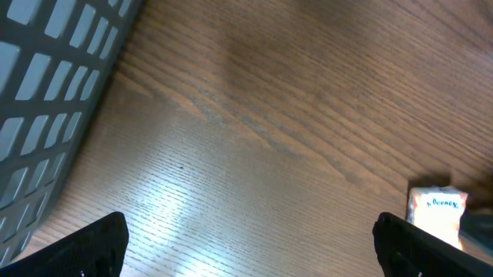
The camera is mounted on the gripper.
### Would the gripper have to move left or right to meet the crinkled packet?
right

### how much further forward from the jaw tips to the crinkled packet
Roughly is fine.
approx. 136 mm

